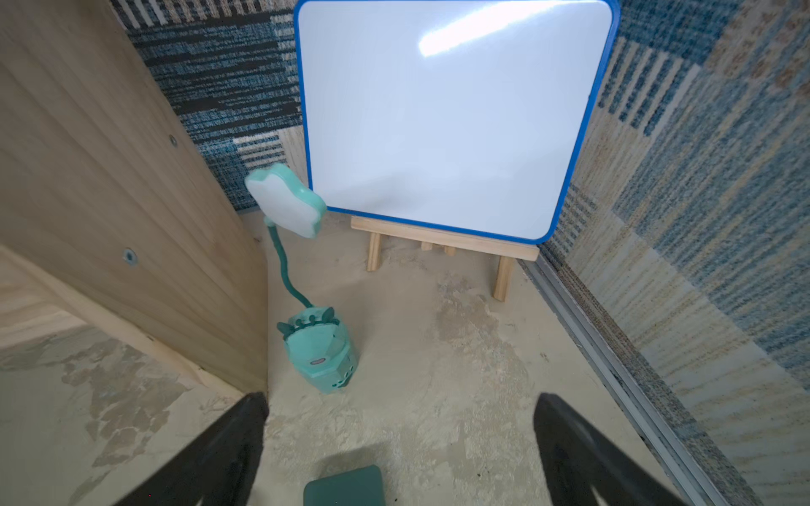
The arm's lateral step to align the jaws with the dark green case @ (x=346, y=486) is 0.049 metres to the left.
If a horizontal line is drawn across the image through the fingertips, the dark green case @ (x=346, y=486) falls below it.
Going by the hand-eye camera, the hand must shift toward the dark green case down.
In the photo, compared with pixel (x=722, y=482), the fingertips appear higher.
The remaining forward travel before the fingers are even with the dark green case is 0.077 metres.
